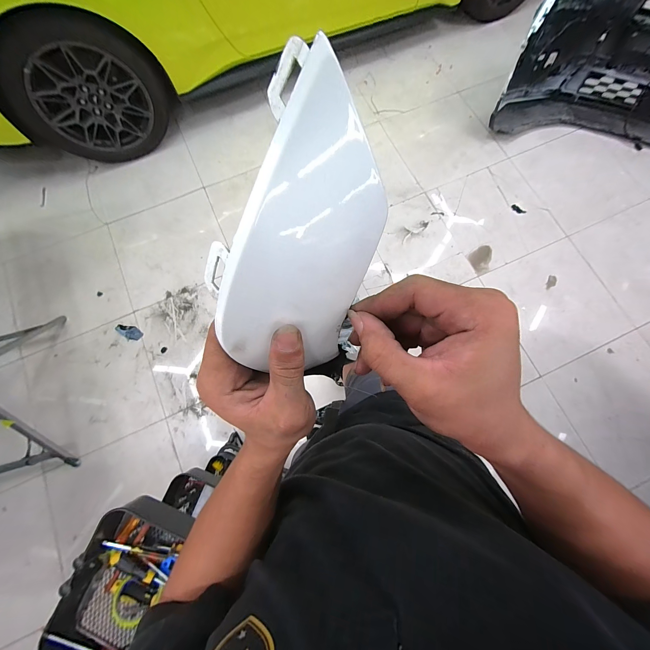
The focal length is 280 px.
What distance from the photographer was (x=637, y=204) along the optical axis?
172.7cm

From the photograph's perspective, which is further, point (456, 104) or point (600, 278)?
point (456, 104)

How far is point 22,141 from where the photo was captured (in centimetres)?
141.6

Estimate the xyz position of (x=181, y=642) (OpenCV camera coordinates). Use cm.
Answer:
(-11.2, 24.8, 21.9)

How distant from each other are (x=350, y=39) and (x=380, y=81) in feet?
1.444

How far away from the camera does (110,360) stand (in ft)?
4.967

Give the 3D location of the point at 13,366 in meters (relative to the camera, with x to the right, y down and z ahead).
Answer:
(-1.658, 0.221, 1.494)

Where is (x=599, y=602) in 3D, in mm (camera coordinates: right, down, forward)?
(158, 160, 162)

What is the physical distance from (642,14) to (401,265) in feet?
6.117

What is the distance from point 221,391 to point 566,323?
75.38 inches

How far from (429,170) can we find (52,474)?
105.35 inches

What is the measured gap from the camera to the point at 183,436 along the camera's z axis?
1.405 m

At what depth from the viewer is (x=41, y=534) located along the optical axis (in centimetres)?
143.2

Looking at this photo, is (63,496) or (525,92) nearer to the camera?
(63,496)

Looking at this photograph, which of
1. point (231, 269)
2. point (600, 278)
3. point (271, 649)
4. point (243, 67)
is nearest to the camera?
point (231, 269)

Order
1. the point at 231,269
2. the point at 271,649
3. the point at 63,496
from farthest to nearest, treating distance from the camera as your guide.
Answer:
1. the point at 63,496
2. the point at 271,649
3. the point at 231,269

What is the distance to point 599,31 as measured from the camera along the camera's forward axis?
155.8 cm

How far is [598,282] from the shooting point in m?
1.578

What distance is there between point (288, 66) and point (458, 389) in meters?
0.169

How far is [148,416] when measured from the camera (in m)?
1.439

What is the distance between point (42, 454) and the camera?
139.1 cm

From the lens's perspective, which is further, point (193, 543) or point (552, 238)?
point (552, 238)

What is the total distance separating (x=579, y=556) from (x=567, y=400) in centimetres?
158.6
